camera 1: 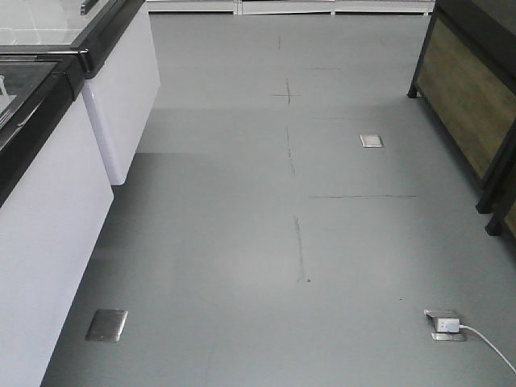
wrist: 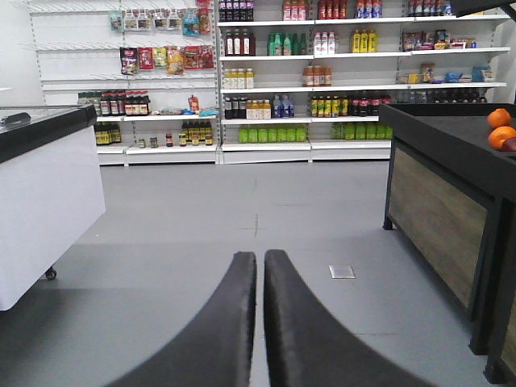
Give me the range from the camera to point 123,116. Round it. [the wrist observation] 3.9 m
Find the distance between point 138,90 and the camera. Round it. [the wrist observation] 4.1 m
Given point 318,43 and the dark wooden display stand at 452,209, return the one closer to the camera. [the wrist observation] The dark wooden display stand at 452,209
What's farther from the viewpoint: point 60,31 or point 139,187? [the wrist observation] Point 60,31
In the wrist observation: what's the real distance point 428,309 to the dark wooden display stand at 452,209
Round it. 0.4 m
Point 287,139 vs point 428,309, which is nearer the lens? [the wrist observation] Point 428,309
